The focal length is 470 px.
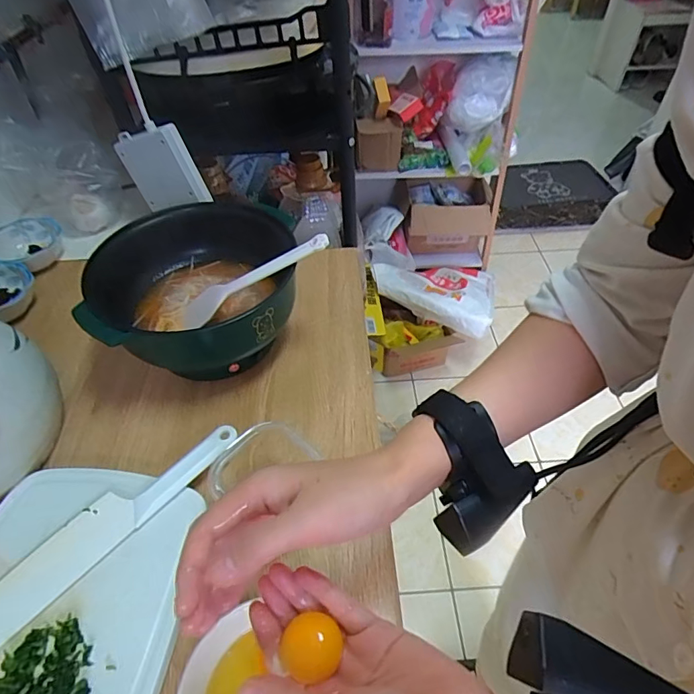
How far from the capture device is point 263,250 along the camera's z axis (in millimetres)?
599

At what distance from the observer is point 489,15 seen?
123.1cm

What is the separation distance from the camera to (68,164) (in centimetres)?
69.5

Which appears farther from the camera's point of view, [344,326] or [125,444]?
[344,326]

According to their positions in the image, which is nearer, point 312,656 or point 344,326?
point 312,656

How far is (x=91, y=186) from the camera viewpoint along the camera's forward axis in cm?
70.8

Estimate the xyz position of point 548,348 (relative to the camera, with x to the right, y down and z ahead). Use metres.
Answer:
(0.135, 0.001, 0.317)

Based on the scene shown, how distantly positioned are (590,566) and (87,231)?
793 millimetres

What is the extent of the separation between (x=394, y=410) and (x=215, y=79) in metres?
0.962

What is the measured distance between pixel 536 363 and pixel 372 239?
1.238m

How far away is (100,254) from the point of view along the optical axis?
517mm

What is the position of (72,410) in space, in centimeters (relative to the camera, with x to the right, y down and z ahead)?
(-30.9, 7.1, 53.2)

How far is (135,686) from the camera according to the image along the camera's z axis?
1.138 ft

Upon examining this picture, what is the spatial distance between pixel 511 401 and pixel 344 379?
0.875 feet

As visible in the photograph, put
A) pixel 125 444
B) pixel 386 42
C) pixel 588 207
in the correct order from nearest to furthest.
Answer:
pixel 125 444 < pixel 386 42 < pixel 588 207

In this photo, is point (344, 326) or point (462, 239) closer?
point (344, 326)

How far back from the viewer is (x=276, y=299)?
0.478 m

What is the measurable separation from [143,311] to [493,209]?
130.0cm

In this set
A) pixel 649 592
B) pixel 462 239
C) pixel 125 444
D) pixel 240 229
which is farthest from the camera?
pixel 462 239

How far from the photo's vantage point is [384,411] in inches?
54.34

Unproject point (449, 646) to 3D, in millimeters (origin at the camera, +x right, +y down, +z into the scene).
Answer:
(217, 635, 1005)

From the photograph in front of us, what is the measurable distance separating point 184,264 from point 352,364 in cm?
25.3

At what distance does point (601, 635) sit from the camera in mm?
340
